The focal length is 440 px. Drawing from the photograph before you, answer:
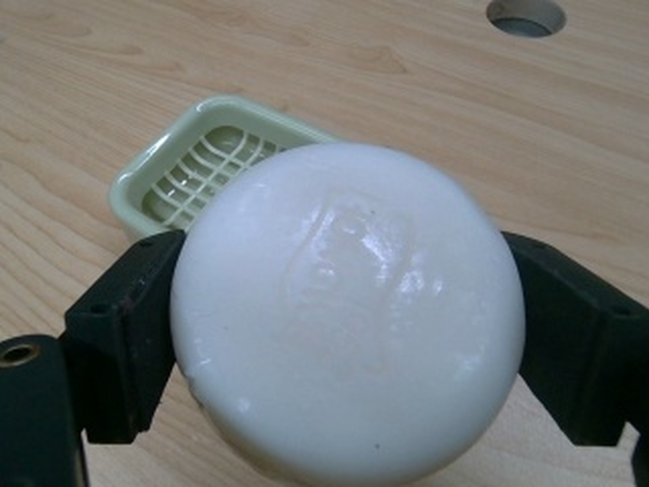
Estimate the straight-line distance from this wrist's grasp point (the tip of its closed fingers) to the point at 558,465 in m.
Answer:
0.12

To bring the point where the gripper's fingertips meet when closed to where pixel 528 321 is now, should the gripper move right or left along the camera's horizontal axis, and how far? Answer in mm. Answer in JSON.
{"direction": "right", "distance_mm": 36}

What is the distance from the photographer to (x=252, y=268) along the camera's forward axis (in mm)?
75

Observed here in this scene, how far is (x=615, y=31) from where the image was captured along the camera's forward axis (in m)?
0.29

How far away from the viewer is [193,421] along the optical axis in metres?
0.17

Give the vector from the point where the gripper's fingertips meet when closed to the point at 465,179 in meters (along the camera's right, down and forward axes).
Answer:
(0.068, -0.039, 0.113)

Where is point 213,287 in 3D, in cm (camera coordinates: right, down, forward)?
(-1.9, 0.7, 7.5)

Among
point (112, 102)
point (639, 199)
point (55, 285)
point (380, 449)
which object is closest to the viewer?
point (380, 449)

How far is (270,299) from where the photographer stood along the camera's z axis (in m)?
0.07

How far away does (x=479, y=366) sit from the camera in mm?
71

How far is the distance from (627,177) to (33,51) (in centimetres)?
37.1

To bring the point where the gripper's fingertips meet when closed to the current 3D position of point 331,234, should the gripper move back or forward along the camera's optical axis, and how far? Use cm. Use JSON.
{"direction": "back", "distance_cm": 3.6}

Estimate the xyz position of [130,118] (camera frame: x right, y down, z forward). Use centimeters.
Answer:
(-11.5, -7.4, 25.4)

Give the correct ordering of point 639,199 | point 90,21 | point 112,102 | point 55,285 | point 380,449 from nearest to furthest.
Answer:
point 380,449 → point 55,285 → point 639,199 → point 112,102 → point 90,21

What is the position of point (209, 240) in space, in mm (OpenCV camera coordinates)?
(-21, -1, 79)

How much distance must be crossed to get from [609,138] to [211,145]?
20.7 centimetres

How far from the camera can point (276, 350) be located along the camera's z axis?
0.07 meters

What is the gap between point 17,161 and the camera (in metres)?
0.24

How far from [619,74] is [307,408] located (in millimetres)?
292

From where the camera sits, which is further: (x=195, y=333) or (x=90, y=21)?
(x=90, y=21)

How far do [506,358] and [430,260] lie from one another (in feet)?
0.07

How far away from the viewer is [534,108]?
252 mm

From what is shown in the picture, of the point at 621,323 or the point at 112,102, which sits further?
the point at 112,102

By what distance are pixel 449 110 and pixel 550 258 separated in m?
0.19

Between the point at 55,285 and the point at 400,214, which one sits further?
the point at 55,285

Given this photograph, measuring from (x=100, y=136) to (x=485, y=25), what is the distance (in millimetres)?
253

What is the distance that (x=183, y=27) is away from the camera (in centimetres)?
30.1
